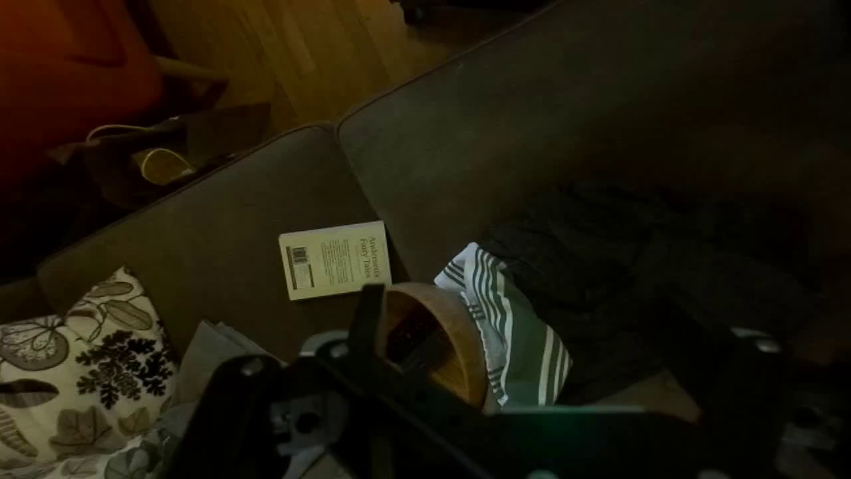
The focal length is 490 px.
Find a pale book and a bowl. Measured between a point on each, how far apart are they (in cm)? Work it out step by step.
Pale book: pixel (336, 261), depth ~ 92.9 cm
Bowl: pixel (459, 325), depth ~ 76.2 cm
Difference in the image plane ~ 24.4 cm
Depth difference = 92.9 - 76.2 = 16.7 cm
Distance = sqrt(difference in the image plane**2 + depth difference**2) = sqrt(24.4**2 + 16.7**2) = 29.6 cm
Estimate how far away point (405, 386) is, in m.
0.095
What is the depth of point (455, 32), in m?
1.428
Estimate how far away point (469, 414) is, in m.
0.087
